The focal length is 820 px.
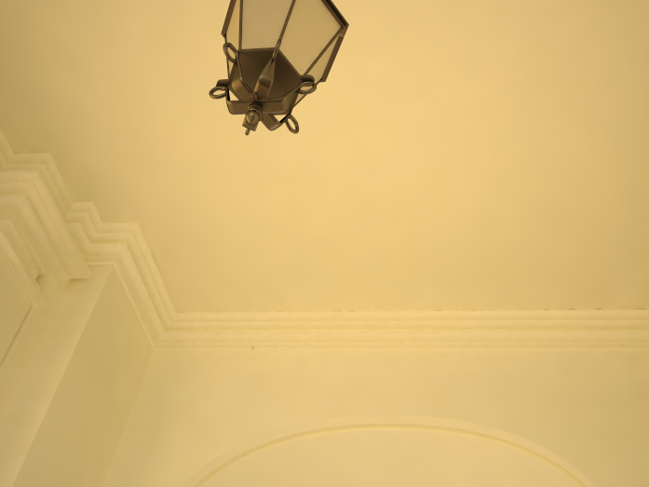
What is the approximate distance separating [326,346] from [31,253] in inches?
95.0

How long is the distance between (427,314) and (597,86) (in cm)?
230

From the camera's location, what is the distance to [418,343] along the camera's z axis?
681cm

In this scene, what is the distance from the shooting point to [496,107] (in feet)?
18.4

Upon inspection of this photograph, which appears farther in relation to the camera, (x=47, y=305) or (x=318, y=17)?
(x=47, y=305)

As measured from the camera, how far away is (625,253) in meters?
6.18

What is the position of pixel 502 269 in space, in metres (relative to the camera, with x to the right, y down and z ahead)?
(1.40, 0.20, 6.47)

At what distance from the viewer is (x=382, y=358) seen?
6.81 m

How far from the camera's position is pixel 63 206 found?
6642mm

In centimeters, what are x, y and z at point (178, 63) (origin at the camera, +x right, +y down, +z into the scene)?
(-95, -115, 580)

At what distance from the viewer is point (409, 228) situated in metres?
6.36

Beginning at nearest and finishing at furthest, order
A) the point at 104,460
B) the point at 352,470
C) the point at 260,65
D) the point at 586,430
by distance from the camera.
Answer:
1. the point at 260,65
2. the point at 586,430
3. the point at 104,460
4. the point at 352,470

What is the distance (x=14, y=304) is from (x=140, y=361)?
1.38 meters

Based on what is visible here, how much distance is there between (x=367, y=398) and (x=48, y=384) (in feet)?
7.89

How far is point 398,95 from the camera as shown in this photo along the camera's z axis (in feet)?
18.6

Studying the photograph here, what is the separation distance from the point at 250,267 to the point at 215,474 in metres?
1.72

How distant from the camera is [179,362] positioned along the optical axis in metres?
7.15

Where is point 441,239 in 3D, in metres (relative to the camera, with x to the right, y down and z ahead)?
(0.90, -0.03, 6.37)

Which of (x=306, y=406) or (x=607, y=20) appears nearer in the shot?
(x=607, y=20)

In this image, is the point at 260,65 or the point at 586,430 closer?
the point at 260,65

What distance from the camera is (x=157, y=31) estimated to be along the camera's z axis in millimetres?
5673

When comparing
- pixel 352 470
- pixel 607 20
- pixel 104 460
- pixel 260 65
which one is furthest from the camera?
pixel 352 470

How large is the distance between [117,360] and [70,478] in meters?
1.14
